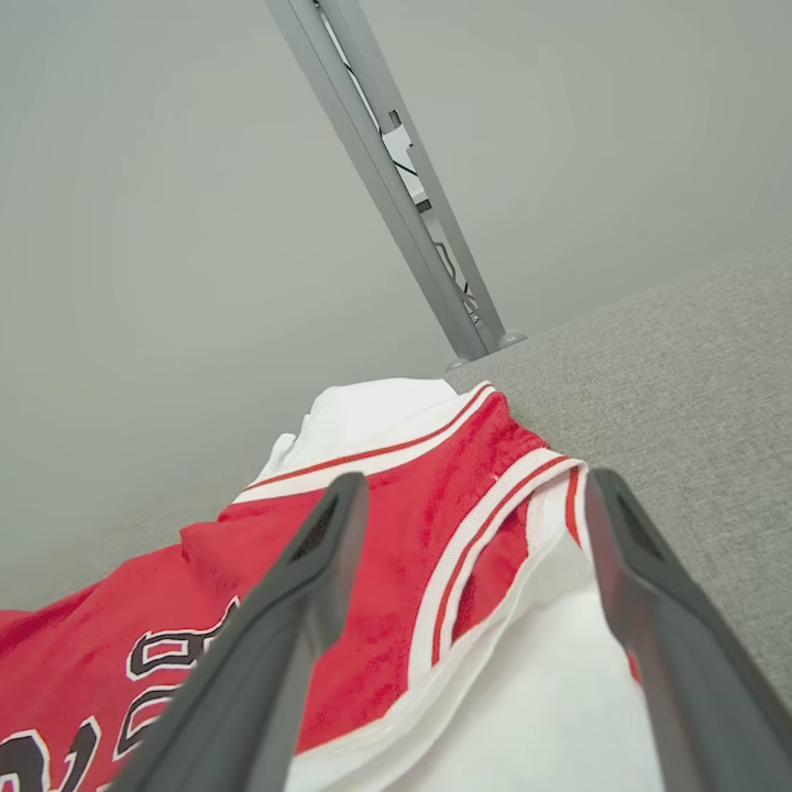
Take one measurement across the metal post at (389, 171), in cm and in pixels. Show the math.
Actual size ≈ 7.1 cm
Edge pixels: (364, 184), (427, 153)
Size in pixels = √((427 - 364)² + (184 - 153)²) = 70 px
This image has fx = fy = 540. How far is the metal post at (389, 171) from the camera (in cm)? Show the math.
Depth = focal length × actual size / size in pixels = 540 × 7.1 / 70 = 54.8 cm
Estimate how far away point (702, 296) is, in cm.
30.1
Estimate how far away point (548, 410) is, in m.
0.264
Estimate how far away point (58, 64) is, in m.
0.494
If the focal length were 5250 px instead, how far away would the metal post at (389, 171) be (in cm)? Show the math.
Depth = focal length × actual size / size in pixels = 5250 × 7.1 / 70 = 532.5 cm
